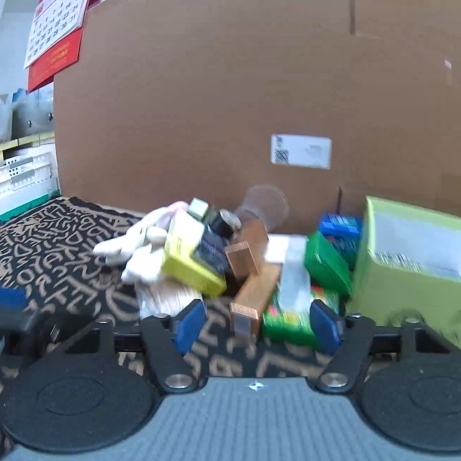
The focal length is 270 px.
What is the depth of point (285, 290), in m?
0.242
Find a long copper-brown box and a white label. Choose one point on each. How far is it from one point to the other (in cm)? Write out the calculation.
Long copper-brown box: pixel (248, 307), depth ≈ 21.2 cm
White label: pixel (289, 149), depth ≈ 34.3 cm
Offset in the image plane ≈ 18.6 cm
Depth offset = 34.3 - 21.2 = 13.1 cm
Straight-line distance = √(offset in the image plane² + depth offset²) = √(18.6² + 13.1²) = 22.8 cm
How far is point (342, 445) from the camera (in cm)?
3.6
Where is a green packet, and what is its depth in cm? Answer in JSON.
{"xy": [283, 327], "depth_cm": 20.9}
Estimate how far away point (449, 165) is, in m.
0.276
